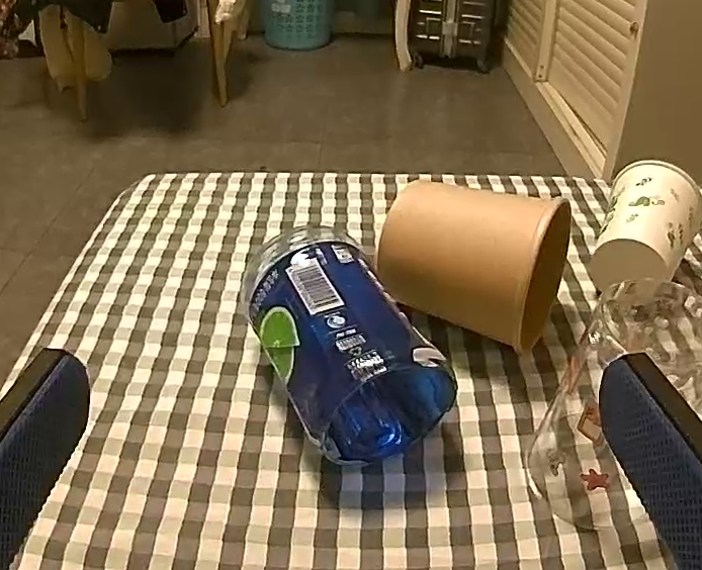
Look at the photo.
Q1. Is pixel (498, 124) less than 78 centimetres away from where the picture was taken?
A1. No

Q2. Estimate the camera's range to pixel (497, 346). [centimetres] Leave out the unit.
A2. 34.1

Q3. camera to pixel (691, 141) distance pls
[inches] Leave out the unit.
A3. 45.5

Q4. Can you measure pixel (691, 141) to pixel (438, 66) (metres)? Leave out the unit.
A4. 1.268

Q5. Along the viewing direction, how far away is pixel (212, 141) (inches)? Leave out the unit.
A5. 66.2

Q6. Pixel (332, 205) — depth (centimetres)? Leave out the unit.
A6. 45.6

